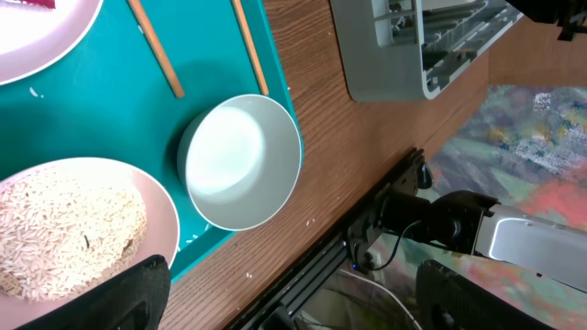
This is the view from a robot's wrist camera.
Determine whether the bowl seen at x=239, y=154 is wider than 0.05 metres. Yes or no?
yes

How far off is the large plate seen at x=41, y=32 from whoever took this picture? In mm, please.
approx. 184 millimetres

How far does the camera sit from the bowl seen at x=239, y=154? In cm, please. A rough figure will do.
approx. 30 centimetres

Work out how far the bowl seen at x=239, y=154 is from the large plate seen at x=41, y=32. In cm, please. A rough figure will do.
approx. 17 centimetres

